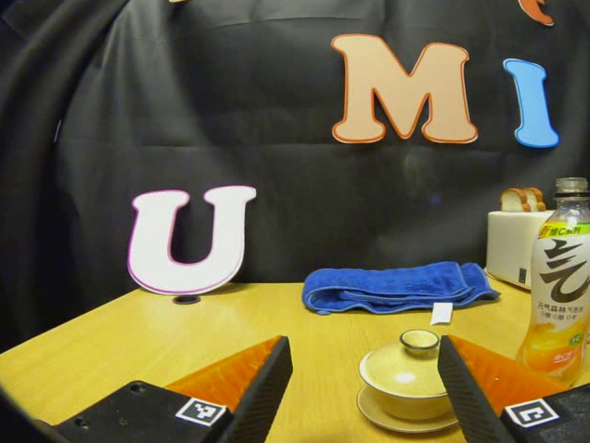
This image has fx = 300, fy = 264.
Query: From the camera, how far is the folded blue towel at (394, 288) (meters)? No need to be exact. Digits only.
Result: 0.50
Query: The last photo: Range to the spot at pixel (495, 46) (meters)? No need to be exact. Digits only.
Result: 0.57
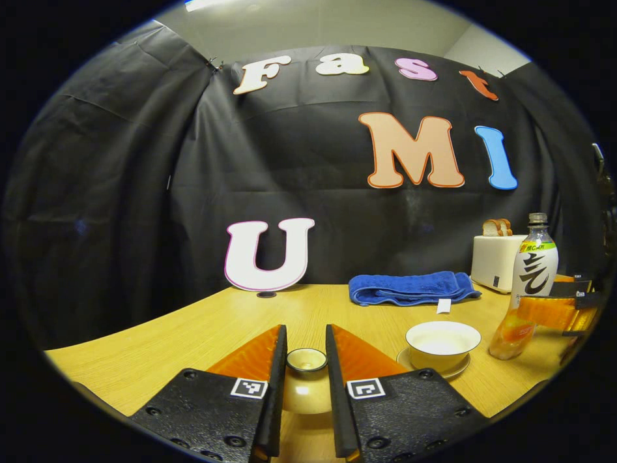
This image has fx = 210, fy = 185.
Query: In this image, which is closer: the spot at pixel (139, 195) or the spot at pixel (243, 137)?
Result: spot at pixel (139, 195)
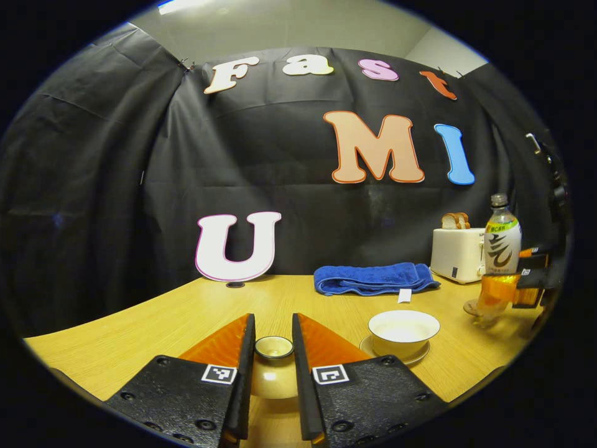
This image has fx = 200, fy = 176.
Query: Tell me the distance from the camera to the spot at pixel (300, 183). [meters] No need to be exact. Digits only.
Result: 0.70
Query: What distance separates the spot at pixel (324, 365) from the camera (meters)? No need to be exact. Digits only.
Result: 0.07
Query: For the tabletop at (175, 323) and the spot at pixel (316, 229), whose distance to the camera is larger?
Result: spot at pixel (316, 229)
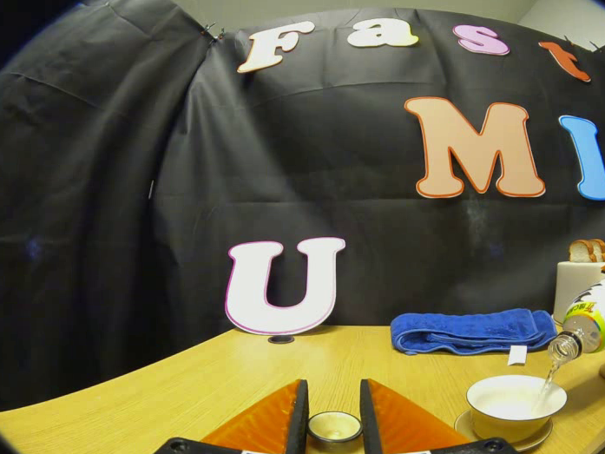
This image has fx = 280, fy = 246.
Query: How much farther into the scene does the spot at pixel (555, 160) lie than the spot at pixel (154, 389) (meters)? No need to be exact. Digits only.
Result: 0.25
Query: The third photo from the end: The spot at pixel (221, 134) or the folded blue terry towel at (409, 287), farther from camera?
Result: spot at pixel (221, 134)
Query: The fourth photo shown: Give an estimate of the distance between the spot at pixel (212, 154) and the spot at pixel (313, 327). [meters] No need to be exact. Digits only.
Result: 0.59
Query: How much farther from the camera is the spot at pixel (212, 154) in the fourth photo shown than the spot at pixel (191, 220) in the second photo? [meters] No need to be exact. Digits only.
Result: 0.12
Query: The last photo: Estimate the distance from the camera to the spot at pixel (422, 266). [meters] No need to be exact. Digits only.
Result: 0.64
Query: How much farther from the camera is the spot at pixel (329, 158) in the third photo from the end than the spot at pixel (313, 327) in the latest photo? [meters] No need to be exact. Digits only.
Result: 0.11
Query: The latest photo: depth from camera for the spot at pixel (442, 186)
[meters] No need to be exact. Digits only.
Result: 0.63
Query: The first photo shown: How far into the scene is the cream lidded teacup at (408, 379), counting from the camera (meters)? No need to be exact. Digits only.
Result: 0.16
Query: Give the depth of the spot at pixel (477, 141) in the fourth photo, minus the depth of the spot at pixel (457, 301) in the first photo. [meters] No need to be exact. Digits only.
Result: 0.18
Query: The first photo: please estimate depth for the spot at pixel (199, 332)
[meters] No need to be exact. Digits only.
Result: 0.39
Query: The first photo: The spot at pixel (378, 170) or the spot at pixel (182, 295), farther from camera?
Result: spot at pixel (378, 170)
